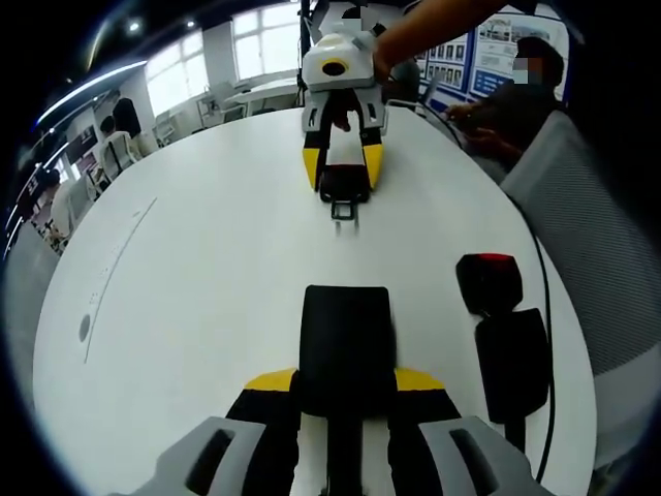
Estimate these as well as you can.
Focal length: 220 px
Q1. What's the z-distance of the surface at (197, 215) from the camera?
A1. The camera is 0.228 m from the surface at (197, 215).

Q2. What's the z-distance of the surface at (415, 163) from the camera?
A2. The camera is 0.280 m from the surface at (415, 163).

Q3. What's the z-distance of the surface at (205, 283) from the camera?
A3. The camera is 0.167 m from the surface at (205, 283).

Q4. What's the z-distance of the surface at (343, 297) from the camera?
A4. The camera is 0.112 m from the surface at (343, 297).

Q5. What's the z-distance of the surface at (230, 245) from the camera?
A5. The camera is 0.193 m from the surface at (230, 245).

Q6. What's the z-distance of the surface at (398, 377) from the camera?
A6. The camera is 0.091 m from the surface at (398, 377).

